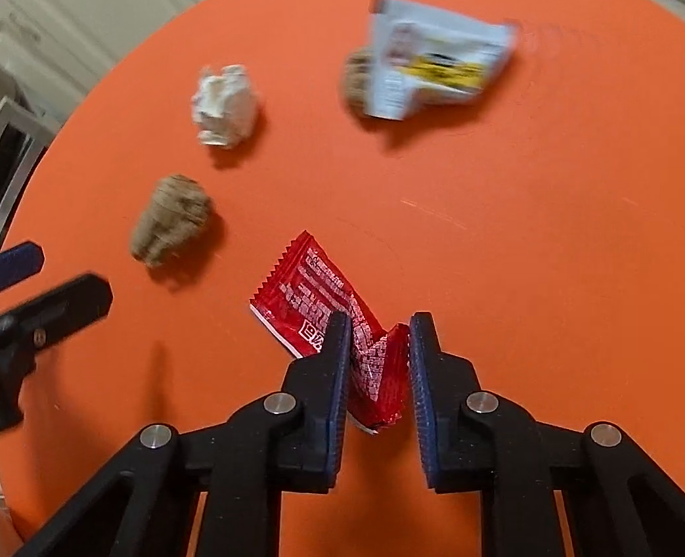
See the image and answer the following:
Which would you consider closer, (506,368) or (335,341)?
(335,341)

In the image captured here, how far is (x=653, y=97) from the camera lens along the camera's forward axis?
0.120 metres

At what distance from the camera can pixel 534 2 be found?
5.71 inches

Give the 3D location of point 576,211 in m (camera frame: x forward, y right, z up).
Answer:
(0.126, 0.083, 0.022)

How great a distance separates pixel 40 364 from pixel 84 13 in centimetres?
123.6

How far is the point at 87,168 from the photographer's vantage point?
0.223m

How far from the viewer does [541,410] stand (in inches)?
4.70

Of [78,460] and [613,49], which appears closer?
[613,49]

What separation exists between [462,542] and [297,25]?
250 mm

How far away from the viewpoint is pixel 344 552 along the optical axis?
129 mm

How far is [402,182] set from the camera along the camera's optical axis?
149 millimetres

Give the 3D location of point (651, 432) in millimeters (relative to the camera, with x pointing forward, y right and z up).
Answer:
(104, 105, -59)

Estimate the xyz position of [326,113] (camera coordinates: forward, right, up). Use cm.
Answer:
(16.7, -0.8, 7.2)

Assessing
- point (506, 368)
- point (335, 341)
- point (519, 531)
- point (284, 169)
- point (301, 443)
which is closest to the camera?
point (519, 531)

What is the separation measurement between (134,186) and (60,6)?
118.5cm

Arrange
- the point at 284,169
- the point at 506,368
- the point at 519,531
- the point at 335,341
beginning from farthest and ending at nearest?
1. the point at 284,169
2. the point at 506,368
3. the point at 335,341
4. the point at 519,531

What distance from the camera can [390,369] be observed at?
0.122 metres

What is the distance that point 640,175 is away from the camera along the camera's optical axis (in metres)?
0.119

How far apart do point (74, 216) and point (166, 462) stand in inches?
8.48

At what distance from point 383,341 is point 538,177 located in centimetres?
8.2

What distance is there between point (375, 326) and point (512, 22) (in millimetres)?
148

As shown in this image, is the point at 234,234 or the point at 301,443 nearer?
the point at 301,443

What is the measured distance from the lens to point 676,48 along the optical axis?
0.385 ft
